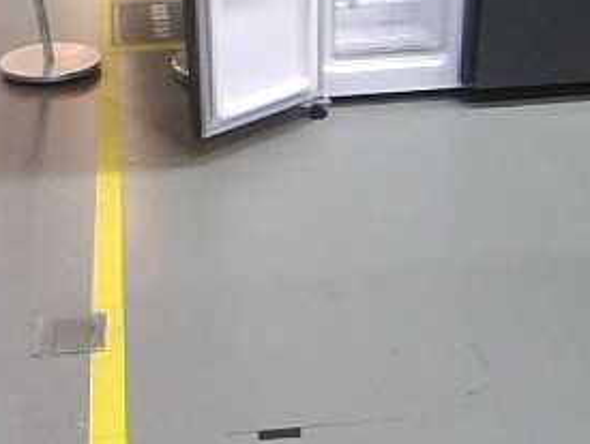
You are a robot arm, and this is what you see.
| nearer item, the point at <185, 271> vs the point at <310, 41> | The point at <185, 271> |
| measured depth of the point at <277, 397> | 1.6 m |
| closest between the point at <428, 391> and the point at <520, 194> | The point at <428, 391> |
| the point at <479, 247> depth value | 2.0 m |
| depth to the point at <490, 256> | 1.9 m |
